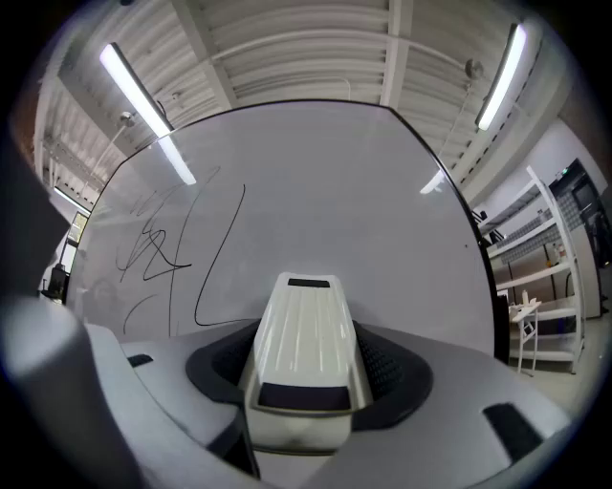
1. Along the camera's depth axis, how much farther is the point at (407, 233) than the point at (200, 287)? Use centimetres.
2.6 cm
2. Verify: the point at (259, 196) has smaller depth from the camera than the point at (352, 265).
No
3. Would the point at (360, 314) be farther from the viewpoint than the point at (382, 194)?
No
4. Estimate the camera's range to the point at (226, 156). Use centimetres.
23.2 cm
